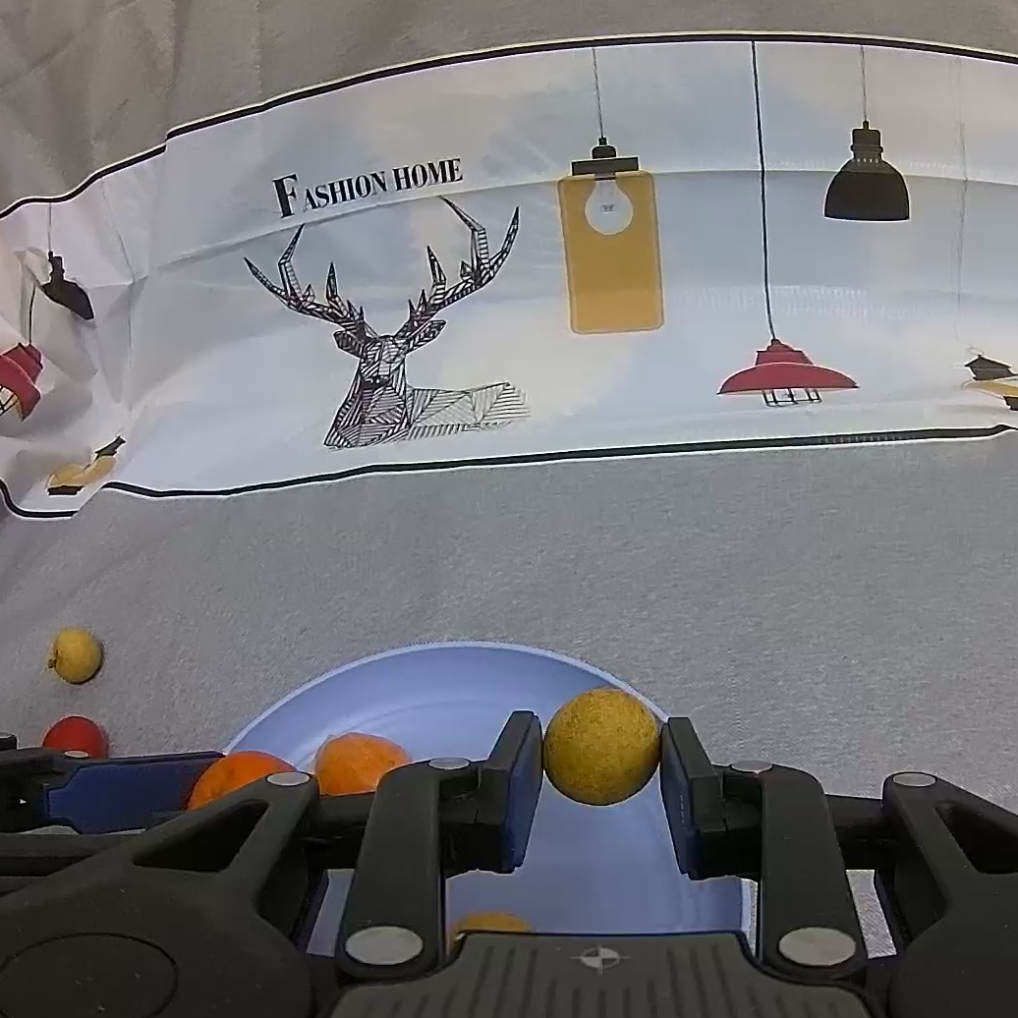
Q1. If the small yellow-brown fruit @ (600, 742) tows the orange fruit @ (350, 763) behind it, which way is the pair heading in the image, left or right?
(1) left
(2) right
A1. 2

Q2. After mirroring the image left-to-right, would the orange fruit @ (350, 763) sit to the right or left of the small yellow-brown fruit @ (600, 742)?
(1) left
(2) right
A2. 2

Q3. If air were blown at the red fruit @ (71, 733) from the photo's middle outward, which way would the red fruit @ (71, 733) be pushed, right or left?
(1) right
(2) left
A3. 2

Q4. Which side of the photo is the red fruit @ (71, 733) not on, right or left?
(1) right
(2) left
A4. 1

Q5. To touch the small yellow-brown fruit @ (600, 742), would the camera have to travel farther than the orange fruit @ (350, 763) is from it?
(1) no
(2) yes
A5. 1

